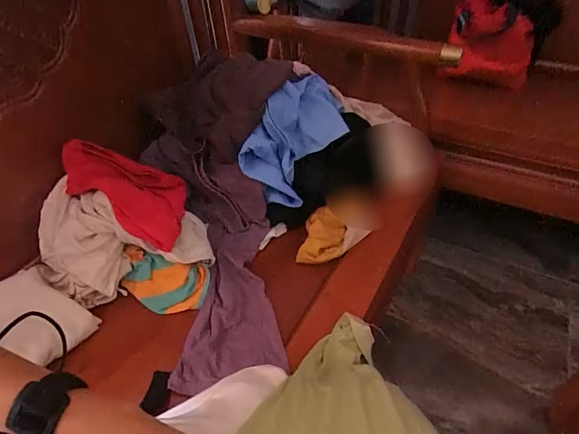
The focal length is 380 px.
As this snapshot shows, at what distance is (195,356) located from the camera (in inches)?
20.93

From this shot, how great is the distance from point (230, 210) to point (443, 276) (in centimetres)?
71.2

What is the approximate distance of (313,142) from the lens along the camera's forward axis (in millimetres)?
692

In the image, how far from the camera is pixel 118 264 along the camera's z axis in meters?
0.587

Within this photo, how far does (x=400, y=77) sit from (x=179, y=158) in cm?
54.6

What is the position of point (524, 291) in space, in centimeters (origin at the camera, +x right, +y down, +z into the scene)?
(65.4, 20.7, 106.0)

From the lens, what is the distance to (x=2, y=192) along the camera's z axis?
594mm

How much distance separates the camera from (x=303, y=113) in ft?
2.237

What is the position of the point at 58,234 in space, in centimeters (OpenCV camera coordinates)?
(-34.4, 2.6, 56.6)

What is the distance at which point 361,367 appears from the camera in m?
0.458

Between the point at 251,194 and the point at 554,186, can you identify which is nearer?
the point at 251,194

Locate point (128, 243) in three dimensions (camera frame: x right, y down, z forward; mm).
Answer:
(-251, 41, 593)

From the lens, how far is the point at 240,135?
24.65 inches

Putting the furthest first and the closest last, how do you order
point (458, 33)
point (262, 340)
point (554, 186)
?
1. point (458, 33)
2. point (554, 186)
3. point (262, 340)

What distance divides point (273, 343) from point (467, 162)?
0.690 meters

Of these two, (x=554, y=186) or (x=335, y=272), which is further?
(x=554, y=186)

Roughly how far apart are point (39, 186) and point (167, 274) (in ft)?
0.876

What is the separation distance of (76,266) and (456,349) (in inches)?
34.50

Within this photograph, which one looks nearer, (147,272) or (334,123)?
(147,272)

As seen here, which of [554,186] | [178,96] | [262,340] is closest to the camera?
[262,340]

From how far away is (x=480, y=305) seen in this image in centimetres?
104.6

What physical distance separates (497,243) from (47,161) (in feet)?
3.797

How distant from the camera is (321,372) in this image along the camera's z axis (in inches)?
17.31
